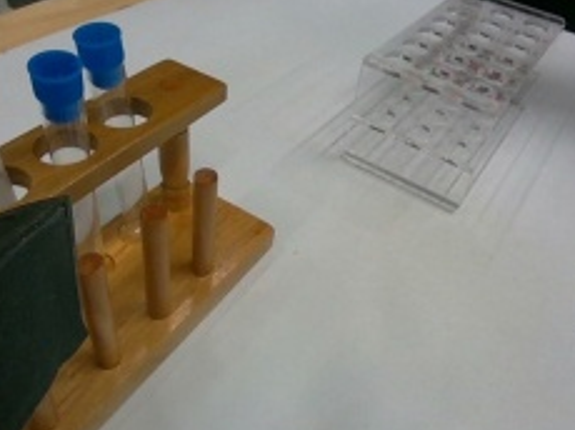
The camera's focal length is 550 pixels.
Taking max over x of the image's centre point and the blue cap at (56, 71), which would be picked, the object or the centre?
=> the centre
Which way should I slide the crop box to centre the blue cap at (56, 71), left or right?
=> left
